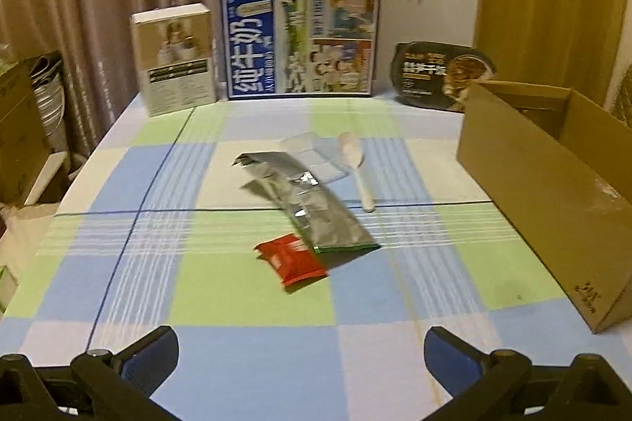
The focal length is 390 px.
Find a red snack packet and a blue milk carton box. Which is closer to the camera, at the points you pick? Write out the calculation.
Red snack packet: pixel (291, 261), depth ≈ 36.1 cm
Blue milk carton box: pixel (302, 41), depth ≈ 63.9 cm
Comparison: 36.1 < 63.9
Closer: red snack packet
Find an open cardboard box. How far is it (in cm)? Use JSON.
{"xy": [567, 196], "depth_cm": 32.4}
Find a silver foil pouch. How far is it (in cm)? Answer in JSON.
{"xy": [310, 204], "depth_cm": 38.5}
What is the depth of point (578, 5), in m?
0.68
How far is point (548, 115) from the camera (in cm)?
50.9
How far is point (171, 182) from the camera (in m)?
0.49
